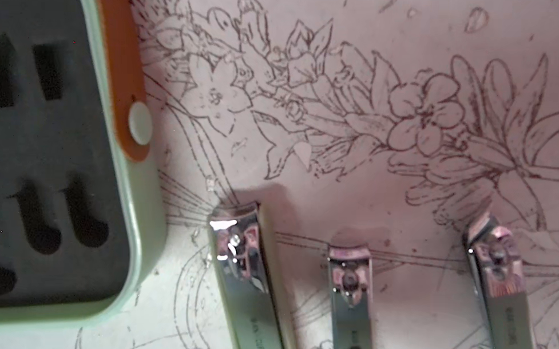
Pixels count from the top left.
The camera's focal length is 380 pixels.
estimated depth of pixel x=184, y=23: 11 centimeters
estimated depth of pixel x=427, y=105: 11 centimeters
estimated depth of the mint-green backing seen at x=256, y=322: 12 centimeters
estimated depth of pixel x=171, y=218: 13 centimeters
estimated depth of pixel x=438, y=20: 10 centimeters
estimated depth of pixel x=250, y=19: 11 centimeters
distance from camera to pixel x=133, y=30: 11 centimeters
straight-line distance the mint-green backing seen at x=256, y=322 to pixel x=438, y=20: 10 centimeters
